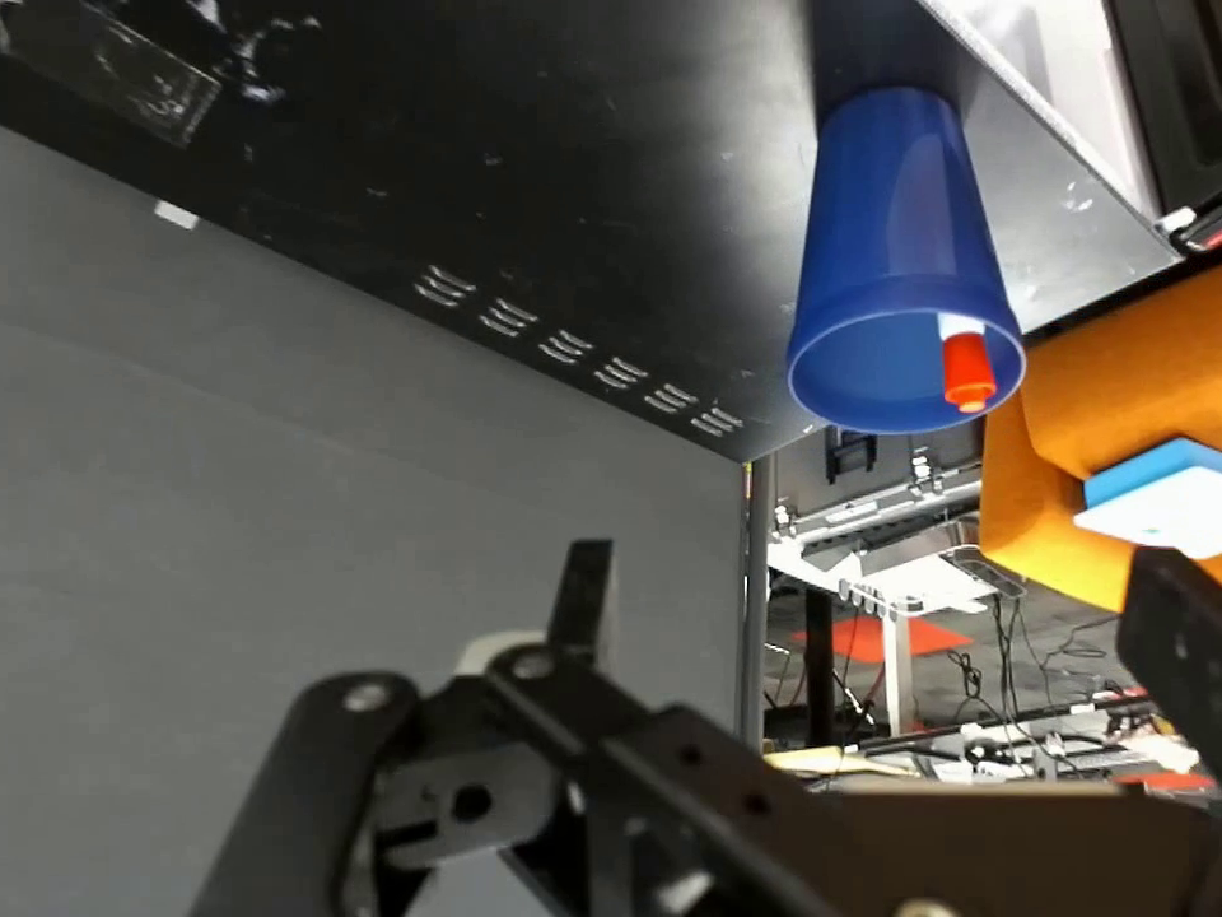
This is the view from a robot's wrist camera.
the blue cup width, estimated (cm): 7.2
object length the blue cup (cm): 13.9
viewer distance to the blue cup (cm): 33.4
